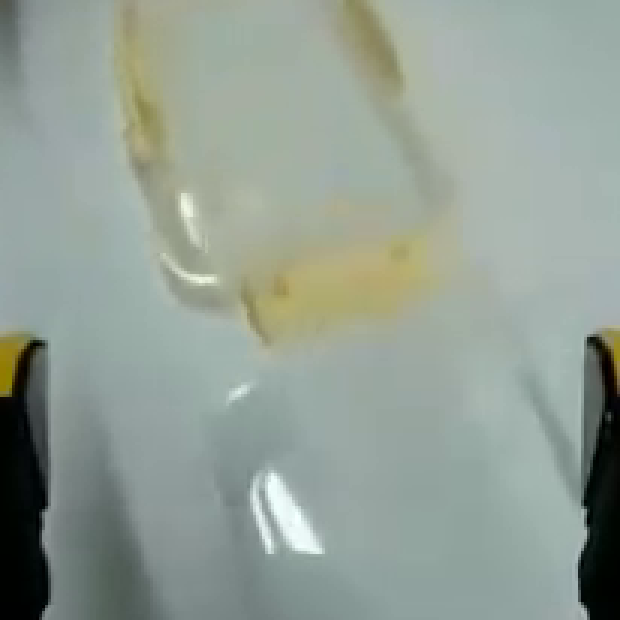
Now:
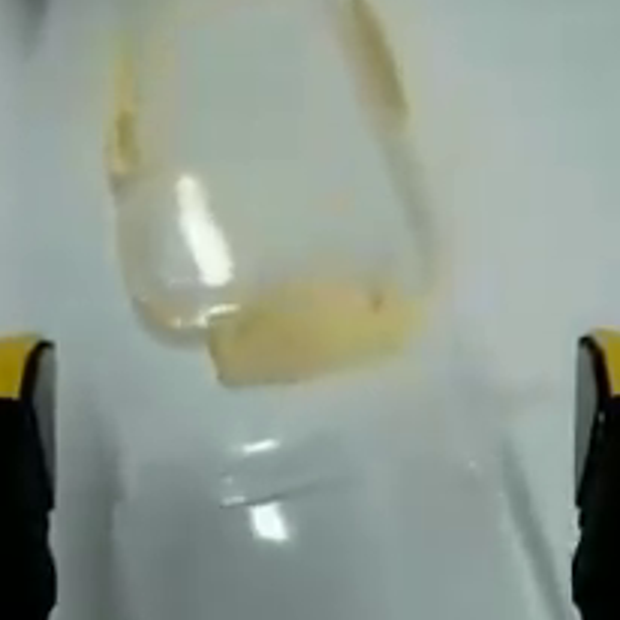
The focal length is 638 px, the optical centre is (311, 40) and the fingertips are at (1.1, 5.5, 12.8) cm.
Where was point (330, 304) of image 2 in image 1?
[352, 261]
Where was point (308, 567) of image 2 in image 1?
[339, 513]
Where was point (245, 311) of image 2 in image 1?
[272, 274]
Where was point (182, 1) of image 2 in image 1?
out of view
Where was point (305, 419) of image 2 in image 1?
[335, 368]
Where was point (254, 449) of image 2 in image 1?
[287, 402]
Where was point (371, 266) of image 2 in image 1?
[387, 225]
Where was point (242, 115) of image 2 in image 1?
[252, 98]
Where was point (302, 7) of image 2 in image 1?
out of view
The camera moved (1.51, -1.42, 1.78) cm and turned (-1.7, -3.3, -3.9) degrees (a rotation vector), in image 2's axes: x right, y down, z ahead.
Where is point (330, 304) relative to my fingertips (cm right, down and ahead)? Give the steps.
Match in image 1: (352, 261)
Lens distortion: too large to triangulate
Depth by eye ≈ 19.3 cm
Right of the camera ≈ 0.6 cm
Down from the camera ≈ 8.5 cm
From the fingertips = (right, down, depth) − fingertips = (0.6, 8.5, 19.3) − (1.1, 5.5, 12.8) = (-0.5, 3.0, 6.5) cm
Would the fingertips close on that exact spot? no
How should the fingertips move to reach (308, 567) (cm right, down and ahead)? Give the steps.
Match in image 1: (339, 513)
Lens distortion: too large to triangulate
Depth by eye ≈ 13.3 cm
Right of the camera ≈ -0.1 cm
Down from the camera ≈ 14.7 cm
From the fingertips = (right, down, depth) − fingertips = (-0.1, 14.7, 13.3) − (1.1, 5.5, 12.8) = (-1.2, 9.2, 0.5) cm
Would the fingertips close on that exact spot? no
